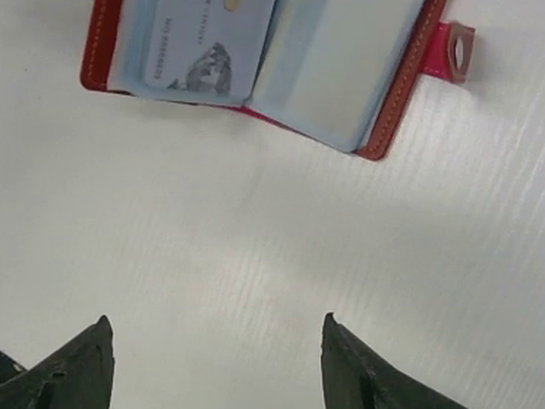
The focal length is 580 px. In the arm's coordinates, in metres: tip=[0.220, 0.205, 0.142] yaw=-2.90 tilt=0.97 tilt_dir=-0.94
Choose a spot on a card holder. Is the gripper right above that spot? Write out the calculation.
Card holder: at (273, 18)
Going straight down, the gripper lands at: (363, 303)
Error right in the picture ~ -0.038 m
Error up in the picture ~ 0.133 m
Picture right, in the arm's axes = (cos(yaw), sin(yaw)) = (cos(-2.90), sin(-2.90)) = (-0.971, -0.239)
Picture up, in the arm's axes = (-sin(yaw), cos(yaw)) = (0.239, -0.971)
Move = error right * picture right + error up * picture up = -0.038 * (-0.971, -0.239) + 0.133 * (0.239, -0.971) = (0.069, -0.120) m
Target = tip + move = (0.220, 0.205) + (0.069, -0.120) = (0.289, 0.085) m
Length of the move = sqrt(0.069**2 + (-0.120)**2) = 0.138 m
Lined up (within 0.02 m)? 0.138 >= 0.02, so no
